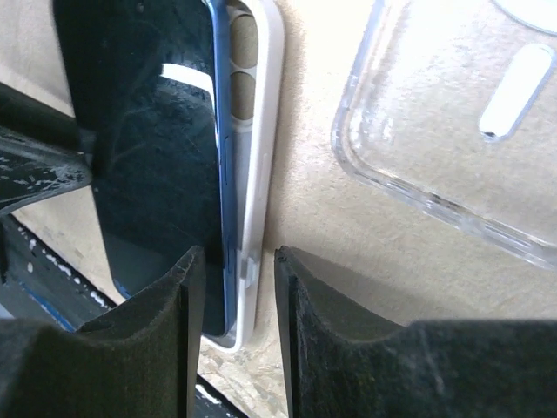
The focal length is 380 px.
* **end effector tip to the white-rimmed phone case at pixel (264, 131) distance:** 0.051 m
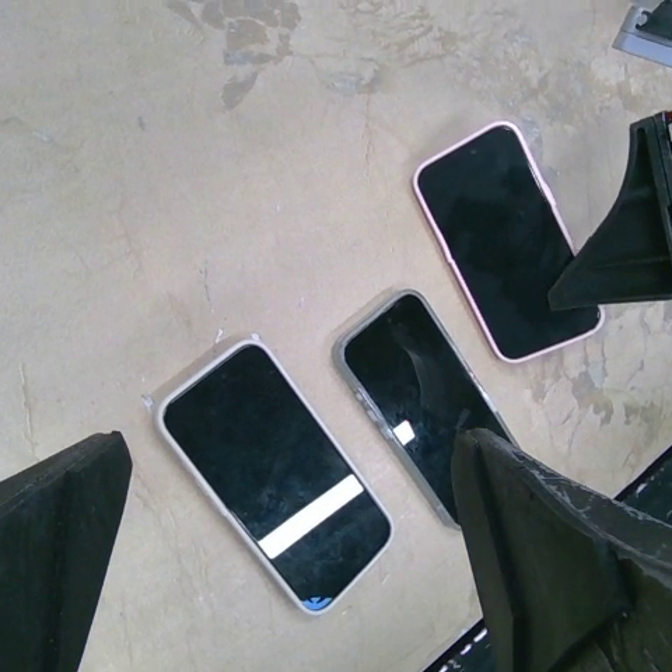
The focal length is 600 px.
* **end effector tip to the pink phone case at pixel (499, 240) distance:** 0.325 m
